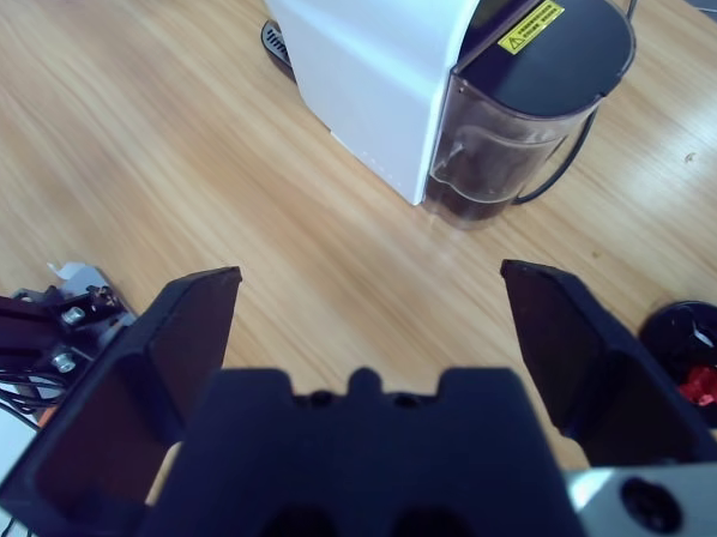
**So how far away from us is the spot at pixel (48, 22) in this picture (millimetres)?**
465 millimetres or so.

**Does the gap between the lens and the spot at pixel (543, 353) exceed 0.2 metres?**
nope

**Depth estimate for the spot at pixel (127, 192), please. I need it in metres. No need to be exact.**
Estimated at 0.39 metres.

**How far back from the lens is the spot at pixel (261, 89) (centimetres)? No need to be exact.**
I'd estimate 41 centimetres.

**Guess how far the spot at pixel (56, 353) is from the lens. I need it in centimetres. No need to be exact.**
Approximately 30 centimetres.

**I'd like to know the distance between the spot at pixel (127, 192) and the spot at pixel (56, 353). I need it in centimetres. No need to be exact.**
That's roughly 18 centimetres.

